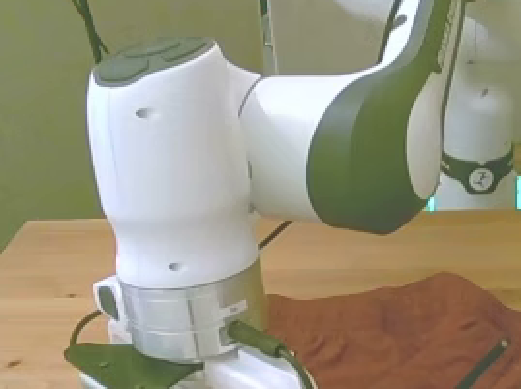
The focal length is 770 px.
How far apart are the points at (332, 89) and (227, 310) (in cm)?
14.6
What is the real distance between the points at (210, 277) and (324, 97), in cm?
12.7
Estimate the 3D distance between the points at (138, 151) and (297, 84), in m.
0.118
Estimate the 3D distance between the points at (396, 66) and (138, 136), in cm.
16.5
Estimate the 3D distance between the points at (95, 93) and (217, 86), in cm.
6.5
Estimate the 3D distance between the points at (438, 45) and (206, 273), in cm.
21.8
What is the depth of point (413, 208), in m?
0.471
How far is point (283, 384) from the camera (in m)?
0.433
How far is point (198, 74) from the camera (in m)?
0.410
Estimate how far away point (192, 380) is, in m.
0.493
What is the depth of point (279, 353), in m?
0.427
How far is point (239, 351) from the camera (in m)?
0.459
